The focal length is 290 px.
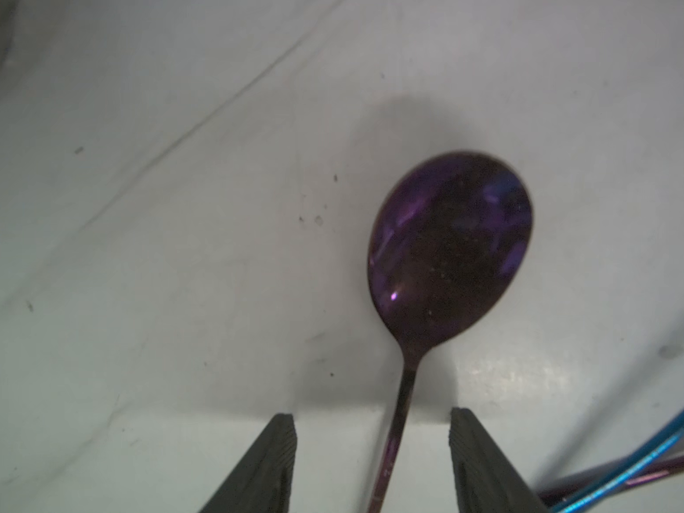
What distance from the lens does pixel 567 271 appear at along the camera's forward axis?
0.268ft

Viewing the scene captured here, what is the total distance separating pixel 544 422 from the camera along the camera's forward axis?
0.309 feet

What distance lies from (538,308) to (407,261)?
0.044 meters

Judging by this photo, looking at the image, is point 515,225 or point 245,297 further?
point 245,297

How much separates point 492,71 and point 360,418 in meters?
0.103

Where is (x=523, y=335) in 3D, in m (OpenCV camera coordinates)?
(0.055, 0.022, 0.087)

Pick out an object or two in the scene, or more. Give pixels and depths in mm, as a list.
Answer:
- purple spoon [449,247]: 73 mm

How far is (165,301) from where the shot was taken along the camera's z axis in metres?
0.094

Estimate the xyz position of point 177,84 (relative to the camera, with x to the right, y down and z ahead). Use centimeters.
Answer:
(-4.3, -4.2, 7.9)

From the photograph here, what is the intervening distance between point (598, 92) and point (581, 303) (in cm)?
5.3

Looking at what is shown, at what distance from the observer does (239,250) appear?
8.8 centimetres

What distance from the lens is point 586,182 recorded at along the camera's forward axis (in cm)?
7.6

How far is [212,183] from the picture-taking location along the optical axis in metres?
0.084

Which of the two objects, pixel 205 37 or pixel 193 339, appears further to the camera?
pixel 193 339

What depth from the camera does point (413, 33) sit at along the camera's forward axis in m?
0.071

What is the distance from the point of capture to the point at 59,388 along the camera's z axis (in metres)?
0.105

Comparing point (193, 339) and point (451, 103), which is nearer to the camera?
point (451, 103)

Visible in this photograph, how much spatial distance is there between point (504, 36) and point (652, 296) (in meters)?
0.079
